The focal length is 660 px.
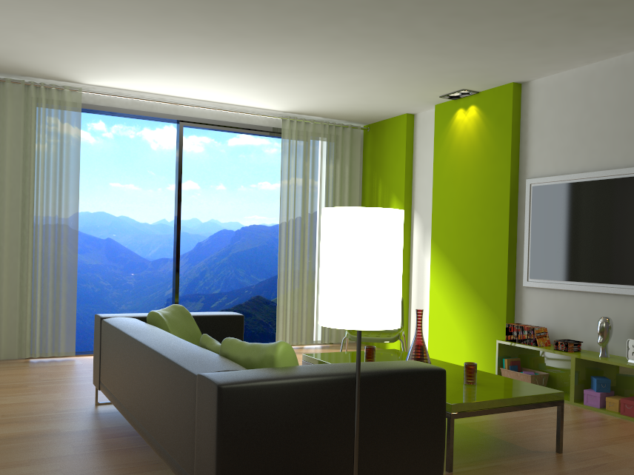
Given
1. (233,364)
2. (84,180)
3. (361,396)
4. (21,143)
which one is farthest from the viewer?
(84,180)

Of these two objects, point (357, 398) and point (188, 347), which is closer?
point (357, 398)

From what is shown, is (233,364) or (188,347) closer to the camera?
(233,364)

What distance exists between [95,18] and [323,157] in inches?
139

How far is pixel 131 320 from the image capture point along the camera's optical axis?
4154 mm

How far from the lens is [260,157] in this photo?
44.0ft

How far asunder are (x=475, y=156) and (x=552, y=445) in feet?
10.2

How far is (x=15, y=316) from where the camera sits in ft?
19.9

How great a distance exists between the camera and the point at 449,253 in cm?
646

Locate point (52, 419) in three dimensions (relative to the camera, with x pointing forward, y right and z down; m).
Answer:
(4.11, -1.65, 1.14)

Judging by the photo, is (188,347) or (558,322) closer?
(188,347)

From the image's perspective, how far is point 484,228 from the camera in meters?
6.05

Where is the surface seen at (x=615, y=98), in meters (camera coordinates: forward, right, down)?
(4.97, 2.26, -1.05)

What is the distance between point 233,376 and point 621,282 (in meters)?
3.52

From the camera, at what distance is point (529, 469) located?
3.34m

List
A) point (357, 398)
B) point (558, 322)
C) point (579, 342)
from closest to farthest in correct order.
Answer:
1. point (357, 398)
2. point (579, 342)
3. point (558, 322)

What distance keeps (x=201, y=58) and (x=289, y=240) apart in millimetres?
2597

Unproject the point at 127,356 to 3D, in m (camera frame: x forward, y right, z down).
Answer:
(3.59, -1.04, 0.65)

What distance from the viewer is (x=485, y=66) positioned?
5.34 metres

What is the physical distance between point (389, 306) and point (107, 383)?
2587mm

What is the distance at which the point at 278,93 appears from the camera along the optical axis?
6494mm

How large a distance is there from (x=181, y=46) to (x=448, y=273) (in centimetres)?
327

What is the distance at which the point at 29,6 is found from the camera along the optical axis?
434cm
